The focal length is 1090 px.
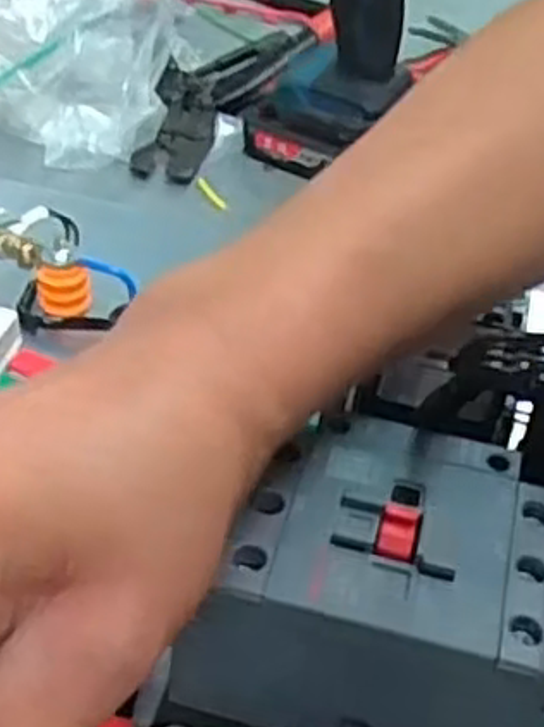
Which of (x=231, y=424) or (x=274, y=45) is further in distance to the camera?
(x=274, y=45)

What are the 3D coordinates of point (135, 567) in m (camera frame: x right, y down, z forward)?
(-0.028, 0.041, 0.219)

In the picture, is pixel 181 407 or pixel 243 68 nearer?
pixel 181 407

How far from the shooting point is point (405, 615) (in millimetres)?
278

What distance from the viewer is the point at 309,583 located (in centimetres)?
28.2

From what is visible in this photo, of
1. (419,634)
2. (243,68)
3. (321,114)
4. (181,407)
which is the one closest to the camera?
(181,407)

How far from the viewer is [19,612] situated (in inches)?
8.45

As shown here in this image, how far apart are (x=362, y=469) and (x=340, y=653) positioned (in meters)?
0.054

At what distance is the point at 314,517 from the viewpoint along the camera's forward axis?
300mm

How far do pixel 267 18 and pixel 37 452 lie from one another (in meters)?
0.636

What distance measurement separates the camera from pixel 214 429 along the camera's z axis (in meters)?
0.243

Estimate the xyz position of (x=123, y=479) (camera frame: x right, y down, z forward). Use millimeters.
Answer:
(-31, 24, 225)

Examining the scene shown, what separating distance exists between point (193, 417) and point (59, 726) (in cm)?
7.1

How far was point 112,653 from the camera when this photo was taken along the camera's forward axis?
0.698 ft

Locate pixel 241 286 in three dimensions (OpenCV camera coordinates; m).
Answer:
(-0.008, -0.019, 0.269)

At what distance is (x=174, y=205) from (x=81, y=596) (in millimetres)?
433

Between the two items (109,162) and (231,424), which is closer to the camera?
(231,424)

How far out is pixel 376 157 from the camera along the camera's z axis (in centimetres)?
30.6

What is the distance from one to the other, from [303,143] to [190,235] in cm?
8.6

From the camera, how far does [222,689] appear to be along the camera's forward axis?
1.030 ft

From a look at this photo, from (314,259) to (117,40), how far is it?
47.5 cm

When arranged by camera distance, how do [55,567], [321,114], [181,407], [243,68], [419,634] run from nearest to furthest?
[55,567] < [181,407] < [419,634] < [321,114] < [243,68]

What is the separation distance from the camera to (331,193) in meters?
0.300
